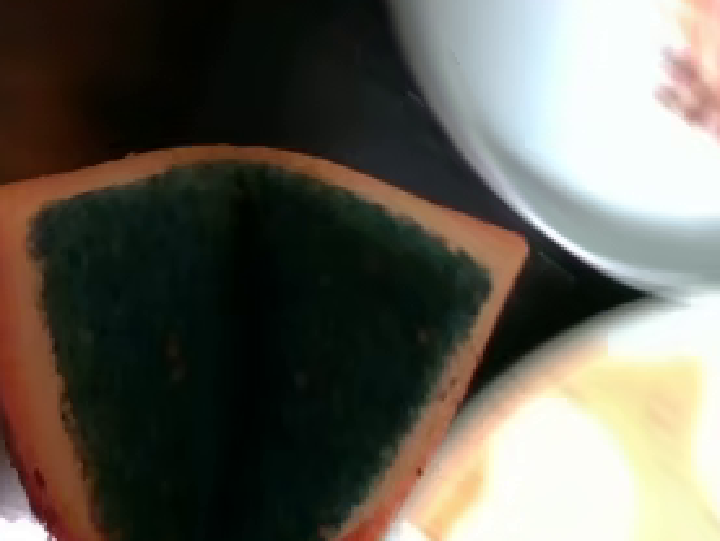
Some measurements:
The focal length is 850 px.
Estimate, in the real 3D scene, the distance from pixel (339, 365) to the sponge at (245, 373). A rough figure will do.
=> 9 mm
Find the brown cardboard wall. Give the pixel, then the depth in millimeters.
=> brown cardboard wall not found
Does pixel (541, 224) sit beyond the 91 mm mark from the camera?
=> yes
